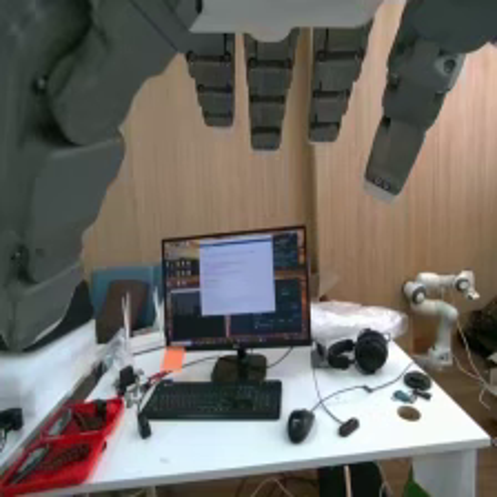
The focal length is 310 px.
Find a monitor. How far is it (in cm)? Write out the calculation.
Position in the image: (238, 289)
Edges: (164, 308), (310, 301)
Size in the image = √((310 − 164)² + (308 − 301)²) = 146 px
Real size ≈ 53.4 cm
Depth = focal length × real size / size in the image = 310 × 53.4 / 146 = 113.4 cm
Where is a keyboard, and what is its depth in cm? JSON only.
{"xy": [214, 400], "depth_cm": 95.6}
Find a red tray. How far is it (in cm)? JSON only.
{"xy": [96, 449], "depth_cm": 79.7}
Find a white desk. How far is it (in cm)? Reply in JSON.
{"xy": [358, 444], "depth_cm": 76.5}
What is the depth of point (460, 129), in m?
2.594
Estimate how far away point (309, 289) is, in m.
1.071
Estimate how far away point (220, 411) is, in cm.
90.8
